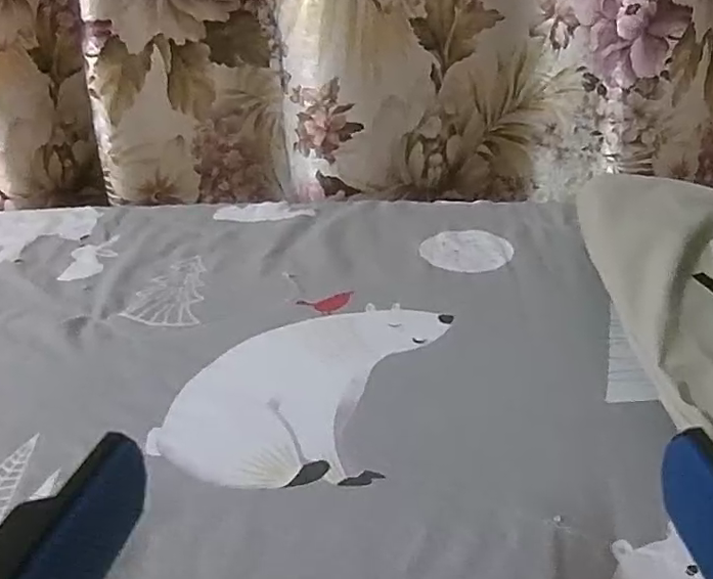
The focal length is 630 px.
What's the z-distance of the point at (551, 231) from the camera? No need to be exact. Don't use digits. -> four hundred eighteen millimetres
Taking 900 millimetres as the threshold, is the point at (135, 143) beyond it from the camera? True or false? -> false
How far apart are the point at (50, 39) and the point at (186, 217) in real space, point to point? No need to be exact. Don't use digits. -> two hundred forty-five millimetres
